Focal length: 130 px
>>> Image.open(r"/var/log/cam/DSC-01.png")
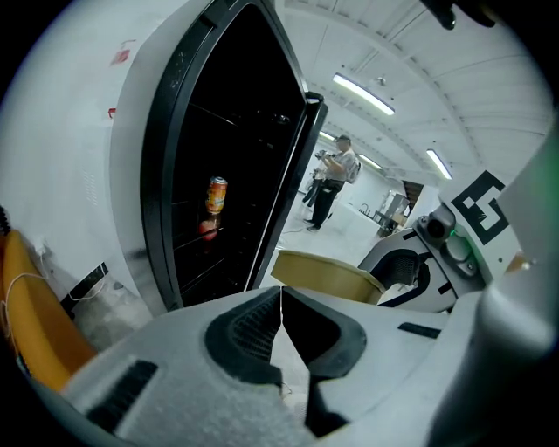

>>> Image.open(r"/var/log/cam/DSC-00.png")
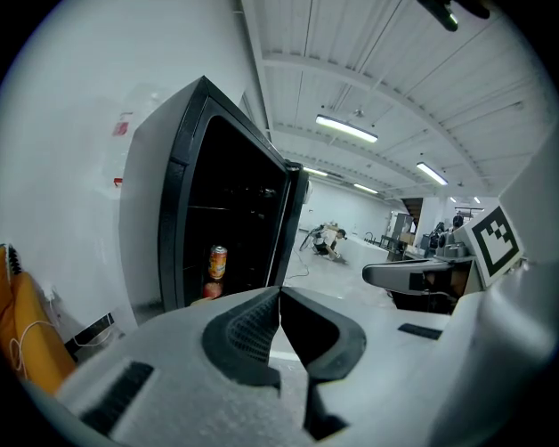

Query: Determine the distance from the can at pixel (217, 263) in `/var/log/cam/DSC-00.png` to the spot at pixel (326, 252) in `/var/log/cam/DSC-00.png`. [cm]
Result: approx 300.7 centimetres
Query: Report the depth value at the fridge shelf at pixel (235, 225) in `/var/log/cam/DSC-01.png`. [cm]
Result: 48.4 centimetres or so.
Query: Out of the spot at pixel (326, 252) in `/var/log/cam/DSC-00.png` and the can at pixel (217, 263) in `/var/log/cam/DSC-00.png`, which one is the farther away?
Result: It would be the spot at pixel (326, 252) in `/var/log/cam/DSC-00.png`.
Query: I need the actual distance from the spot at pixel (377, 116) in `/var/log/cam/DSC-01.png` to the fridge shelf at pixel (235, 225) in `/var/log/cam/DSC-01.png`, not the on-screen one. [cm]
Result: I get 392.0 centimetres.
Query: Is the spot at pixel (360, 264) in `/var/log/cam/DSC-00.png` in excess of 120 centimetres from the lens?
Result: Yes.
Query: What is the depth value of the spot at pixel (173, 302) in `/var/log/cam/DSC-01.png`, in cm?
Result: 17.7 centimetres or so.
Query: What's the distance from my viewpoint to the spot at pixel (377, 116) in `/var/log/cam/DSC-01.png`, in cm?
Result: 215.3 centimetres.
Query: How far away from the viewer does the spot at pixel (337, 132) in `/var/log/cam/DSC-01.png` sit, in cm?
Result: 376.1 centimetres.
